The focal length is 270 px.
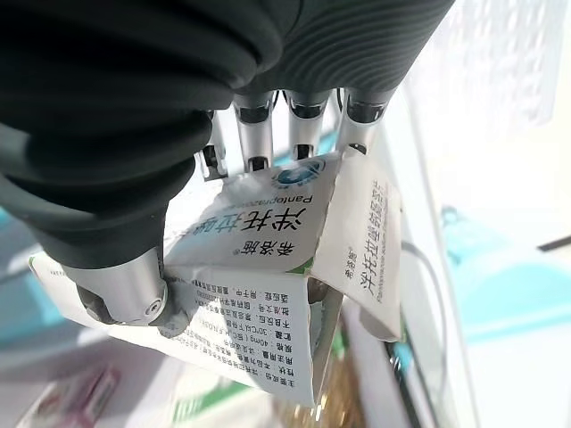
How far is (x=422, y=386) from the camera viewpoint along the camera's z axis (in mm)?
242

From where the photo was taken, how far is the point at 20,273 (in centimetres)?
20.0

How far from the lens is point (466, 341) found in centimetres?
27.5

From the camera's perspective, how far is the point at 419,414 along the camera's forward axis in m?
0.26

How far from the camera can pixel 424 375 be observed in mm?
237

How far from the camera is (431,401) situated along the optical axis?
250mm

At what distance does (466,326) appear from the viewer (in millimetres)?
275

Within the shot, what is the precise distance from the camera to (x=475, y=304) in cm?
27.1

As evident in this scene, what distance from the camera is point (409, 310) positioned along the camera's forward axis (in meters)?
0.21
